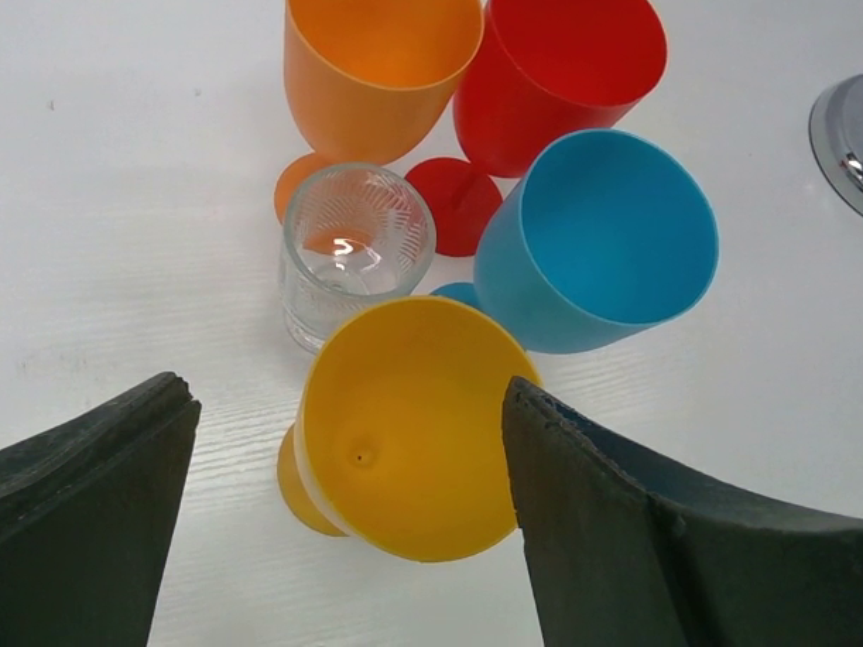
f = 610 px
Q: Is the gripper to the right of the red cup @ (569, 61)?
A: No
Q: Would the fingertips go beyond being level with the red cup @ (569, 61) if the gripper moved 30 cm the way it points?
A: Yes
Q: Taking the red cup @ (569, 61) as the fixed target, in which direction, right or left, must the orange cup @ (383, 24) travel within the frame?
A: Right
